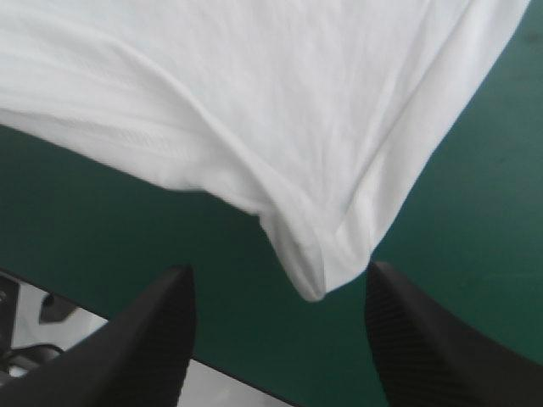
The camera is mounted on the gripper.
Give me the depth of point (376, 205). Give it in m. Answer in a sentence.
The depth is 0.157 meters.
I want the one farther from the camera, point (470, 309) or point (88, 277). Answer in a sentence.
Point (88, 277) sits farther back.
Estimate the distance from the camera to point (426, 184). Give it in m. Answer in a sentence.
It's 0.154 meters away.
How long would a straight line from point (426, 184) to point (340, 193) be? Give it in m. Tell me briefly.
Close to 0.031 meters.
